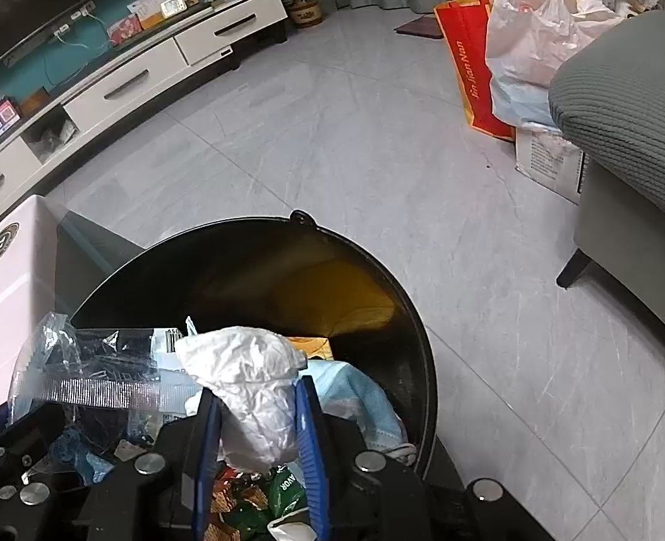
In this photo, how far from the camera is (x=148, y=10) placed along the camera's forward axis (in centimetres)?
147.2

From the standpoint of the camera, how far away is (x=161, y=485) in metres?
0.063

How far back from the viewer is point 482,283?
0.661 metres

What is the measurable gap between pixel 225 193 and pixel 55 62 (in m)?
1.345

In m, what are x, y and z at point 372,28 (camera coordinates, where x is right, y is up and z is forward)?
(0.250, 1.205, 1.680)

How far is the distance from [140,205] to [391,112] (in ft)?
2.732

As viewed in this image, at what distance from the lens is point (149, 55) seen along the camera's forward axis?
143.1 cm

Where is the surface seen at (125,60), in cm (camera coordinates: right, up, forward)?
(-87.5, 96.7, 137.9)

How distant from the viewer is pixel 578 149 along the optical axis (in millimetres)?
621

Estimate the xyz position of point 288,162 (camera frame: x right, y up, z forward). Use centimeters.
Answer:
(-11.4, 30.1, 104.6)

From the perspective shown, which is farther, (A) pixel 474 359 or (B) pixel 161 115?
(B) pixel 161 115

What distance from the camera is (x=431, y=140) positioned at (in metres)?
0.964

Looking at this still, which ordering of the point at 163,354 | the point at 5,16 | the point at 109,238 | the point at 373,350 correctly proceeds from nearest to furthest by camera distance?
1. the point at 163,354
2. the point at 373,350
3. the point at 109,238
4. the point at 5,16

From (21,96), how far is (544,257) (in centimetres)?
215.9

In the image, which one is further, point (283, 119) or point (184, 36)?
point (184, 36)

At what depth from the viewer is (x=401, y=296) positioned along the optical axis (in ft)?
0.558

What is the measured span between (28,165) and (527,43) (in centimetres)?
187.4

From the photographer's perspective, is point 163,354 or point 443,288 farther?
point 443,288

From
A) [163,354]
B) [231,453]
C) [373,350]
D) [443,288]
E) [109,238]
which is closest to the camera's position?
[231,453]

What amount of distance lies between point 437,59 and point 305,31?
926 millimetres

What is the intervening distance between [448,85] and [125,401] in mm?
1313

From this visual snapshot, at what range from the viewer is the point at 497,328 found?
1.966 ft

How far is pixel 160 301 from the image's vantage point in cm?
25.1
